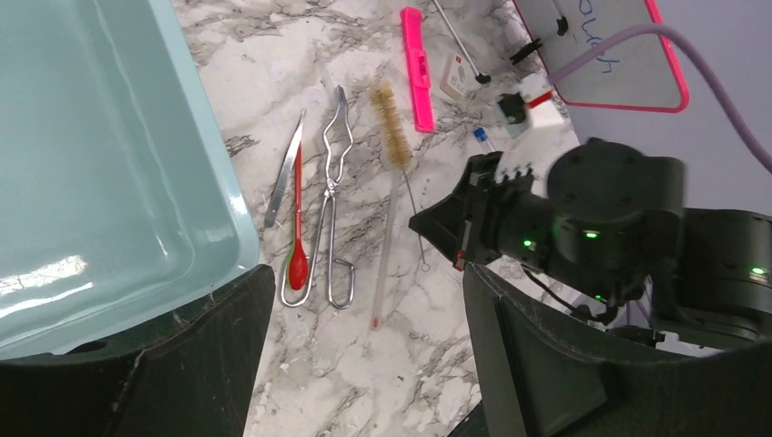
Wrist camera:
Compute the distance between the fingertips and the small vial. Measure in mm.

roughly 441 mm

